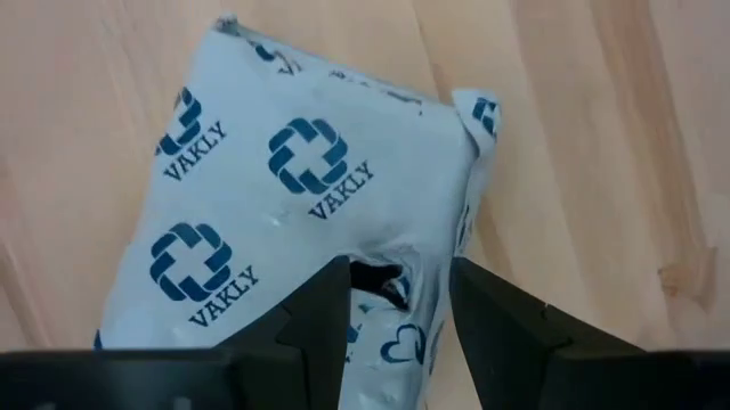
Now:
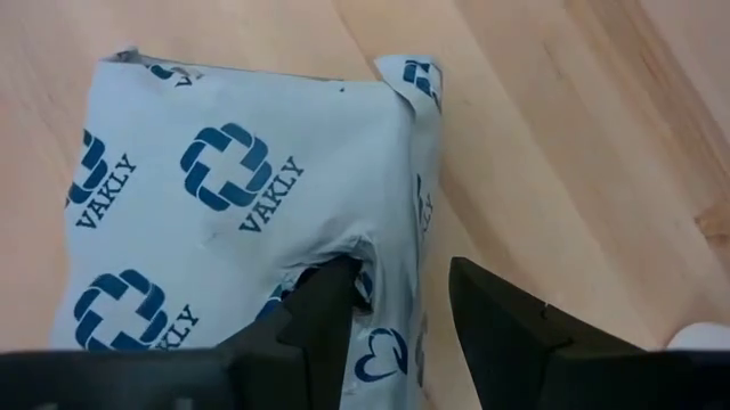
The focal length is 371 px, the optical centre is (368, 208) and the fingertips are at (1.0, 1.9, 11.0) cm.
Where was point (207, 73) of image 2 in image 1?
[304, 67]
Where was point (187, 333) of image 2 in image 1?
[246, 289]
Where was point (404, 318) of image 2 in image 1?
[429, 317]
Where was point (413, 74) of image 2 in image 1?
[481, 112]
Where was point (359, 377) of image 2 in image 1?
[383, 357]
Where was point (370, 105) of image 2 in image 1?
[442, 133]
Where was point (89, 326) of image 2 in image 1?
[163, 264]
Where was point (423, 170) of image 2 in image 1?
[473, 202]
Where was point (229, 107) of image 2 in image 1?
[322, 105]
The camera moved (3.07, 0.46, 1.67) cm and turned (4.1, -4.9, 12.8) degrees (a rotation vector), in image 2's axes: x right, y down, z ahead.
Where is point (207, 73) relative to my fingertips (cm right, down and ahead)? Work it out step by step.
Same point in image 1: (304, 67)
Lens distortion: small
Without the rotation = (304, 67) rotated by (-4.1, 4.9, -12.8) degrees = (312, 112)
Shift in x = 312 - 207 = 105 px
Pixels from centre = 312 - 368 = -56 px
Depth = (focal length * move right - pixels from centre * move ahead) / shift = (371 * 3.07 - (-56) * 1.67) / 105 = (1138.97 - (-93.52)) / 105 = 1232.49 / 105 = 11.7 cm
Right of the camera = (x - centre x) * depth / focal length = (207 - 368) * 11.7 / 371 = -5.1 cm
Down from the camera = (y - centre y) * depth / focal length = (73 - 208) * 11.7 / 371 = -4.3 cm
Offset = (right, down, depth) - fingertips = (-5.1, -4.3, 11.7) - (1.0, 1.9, 11.0) = (-6.1, -6.2, 0.7) cm
Is that point where the fingertips would close? no
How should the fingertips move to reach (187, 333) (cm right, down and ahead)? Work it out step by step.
Same point in image 1: (246, 289)
Lens distortion: small
Without the rotation = (246, 289) rotated by (-4.1, 4.9, -12.8) degrees = (302, 337)
Shift in x = 302 - 187 = 115 px
Pixels from centre = 302 - 368 = -66 px
Depth = (focal length * move right - pixels from centre * move ahead) / shift = (371 * 3.07 - (-66) * 1.67) / 115 = (1138.97 - (-110.22)) / 115 = 1249.19 / 115 = 10.9 cm
Right of the camera = (x - centre x) * depth / focal length = (187 - 368) * 10.9 / 371 = -5.3 cm
Down from the camera = (y - centre y) * depth / focal length = (333 - 208) * 10.9 / 371 = 3.7 cm
Offset = (right, down, depth) - fingertips = (-5.3, 3.7, 10.9) - (1.0, 1.9, 11.0) = (-6.3, 1.8, -0.1) cm
Is that point where the fingertips would close? no
